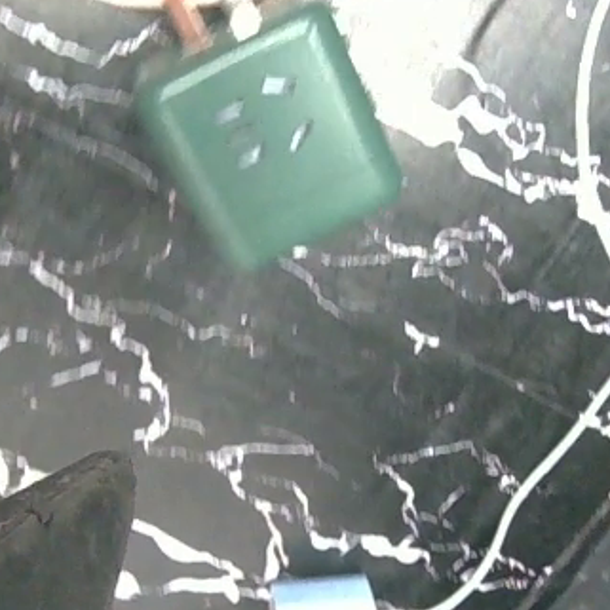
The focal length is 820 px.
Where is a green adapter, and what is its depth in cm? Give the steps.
Position in the image: (253, 111)
Opposite edges: (221, 37), (315, 240)
Apparent size = sqrt((315 - 221)**2 + (240 - 37)**2) = 224 px
Real size ~ 5.7 cm
Distance = focal length * real size / apparent size = 820 * 5.7 / 224 = 20.9 cm
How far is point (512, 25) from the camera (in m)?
0.272
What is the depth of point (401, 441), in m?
0.341
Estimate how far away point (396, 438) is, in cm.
34.0
